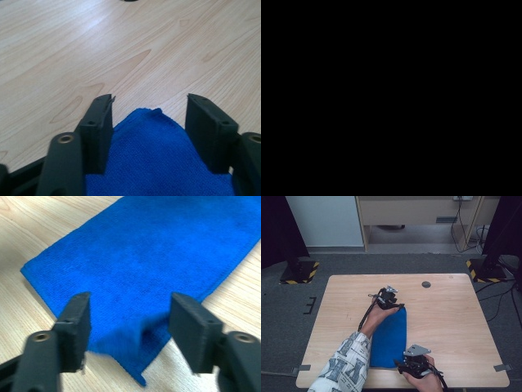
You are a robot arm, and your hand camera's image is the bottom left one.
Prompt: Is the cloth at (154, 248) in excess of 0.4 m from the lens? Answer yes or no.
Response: no

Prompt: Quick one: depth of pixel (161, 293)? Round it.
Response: About 15 cm from the camera.

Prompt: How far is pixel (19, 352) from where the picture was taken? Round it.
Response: Pixel (19, 352) sits about 13 cm away.

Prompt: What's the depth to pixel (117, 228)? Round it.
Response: Maybe 20 cm.

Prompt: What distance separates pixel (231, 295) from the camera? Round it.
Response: Roughly 15 cm.

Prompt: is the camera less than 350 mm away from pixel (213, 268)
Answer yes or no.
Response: yes

